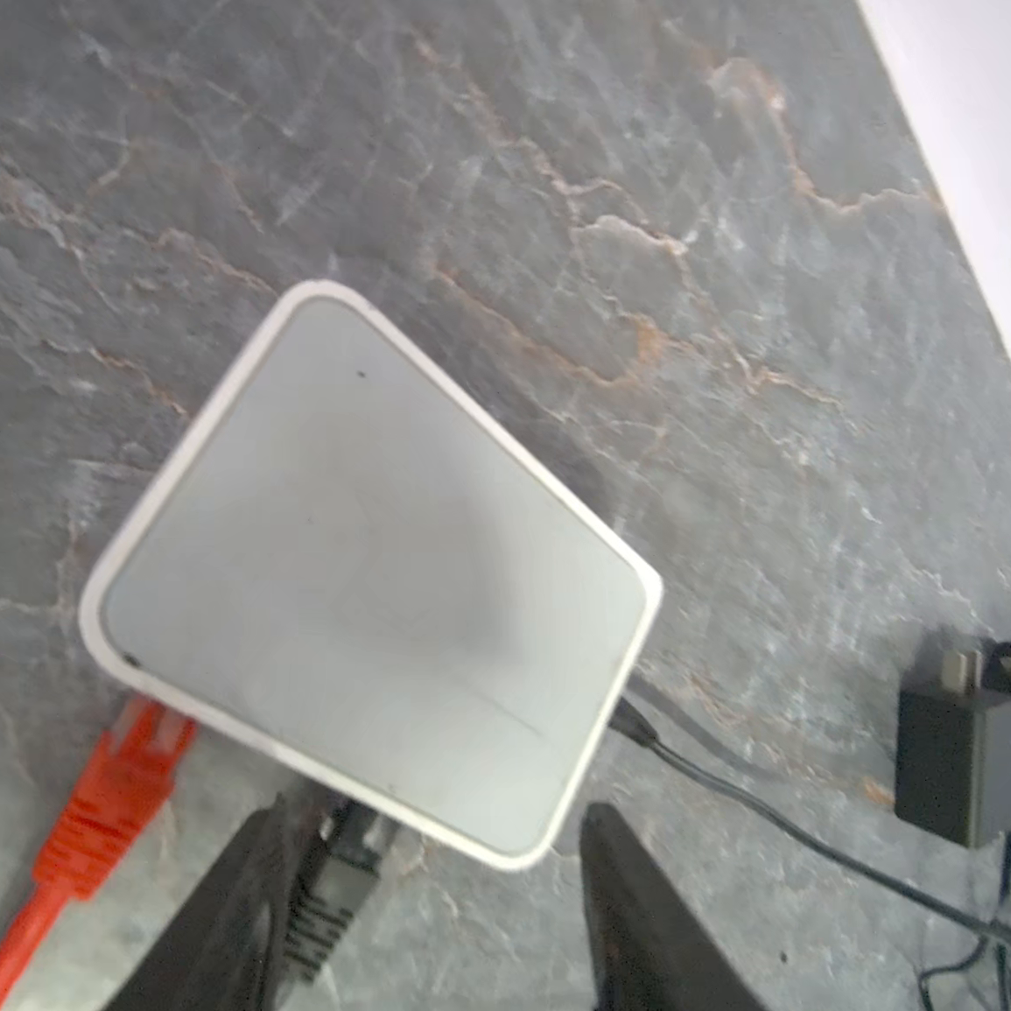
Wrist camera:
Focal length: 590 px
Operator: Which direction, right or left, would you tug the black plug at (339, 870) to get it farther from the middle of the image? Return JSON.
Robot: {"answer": "left"}
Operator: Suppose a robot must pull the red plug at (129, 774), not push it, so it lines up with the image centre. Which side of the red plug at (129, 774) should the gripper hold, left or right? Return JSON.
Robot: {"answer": "right"}
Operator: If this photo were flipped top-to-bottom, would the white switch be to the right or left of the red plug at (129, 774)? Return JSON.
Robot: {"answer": "right"}
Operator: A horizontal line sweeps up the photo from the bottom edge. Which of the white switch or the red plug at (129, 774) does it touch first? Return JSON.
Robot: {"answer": "the red plug"}
